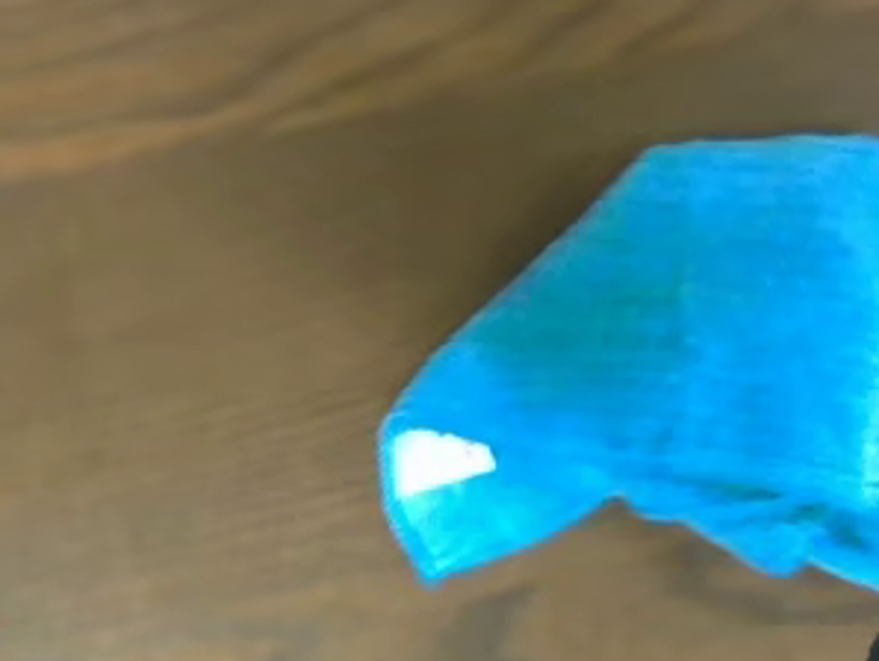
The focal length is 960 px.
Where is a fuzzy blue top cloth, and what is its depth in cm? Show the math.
Position in the image: (765, 355)
Endpoints: (746, 563), (767, 138)
Size in pixels = √((767 − 746)² + (563 − 138)²) = 426 px
True size ≈ 14.7 cm
Depth = focal length × true size ÷ size in pixels = 960 × 14.7 ÷ 426 = 33.1 cm
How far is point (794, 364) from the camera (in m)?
0.303
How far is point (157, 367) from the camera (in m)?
0.331
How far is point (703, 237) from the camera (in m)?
0.324
